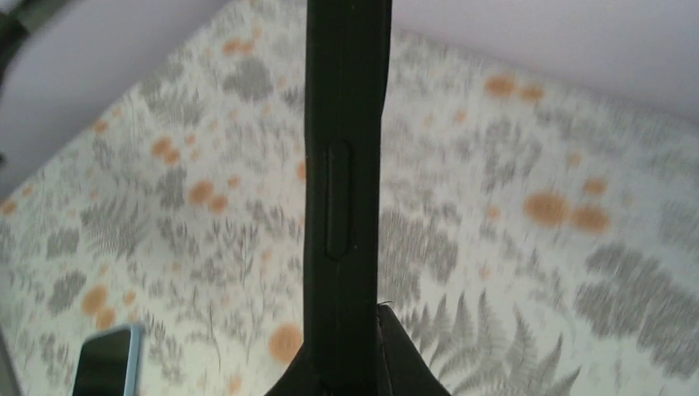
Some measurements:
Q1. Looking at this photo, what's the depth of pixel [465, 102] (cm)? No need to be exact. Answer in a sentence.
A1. Pixel [465, 102] is at a depth of 46 centimeters.

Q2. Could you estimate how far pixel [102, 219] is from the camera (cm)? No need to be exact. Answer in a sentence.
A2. The z-distance from the camera to pixel [102, 219] is 54 centimeters.

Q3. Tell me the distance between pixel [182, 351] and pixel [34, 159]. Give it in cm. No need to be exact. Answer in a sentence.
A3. As the crow flies, pixel [182, 351] to pixel [34, 159] is 58 centimeters.

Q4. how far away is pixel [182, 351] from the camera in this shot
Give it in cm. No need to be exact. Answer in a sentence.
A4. Seen from the camera, pixel [182, 351] lies at a depth of 40 centimeters.

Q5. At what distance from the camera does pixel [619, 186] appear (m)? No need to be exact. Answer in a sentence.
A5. The z-distance from the camera to pixel [619, 186] is 0.36 meters.

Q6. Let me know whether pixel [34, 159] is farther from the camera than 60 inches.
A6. nope

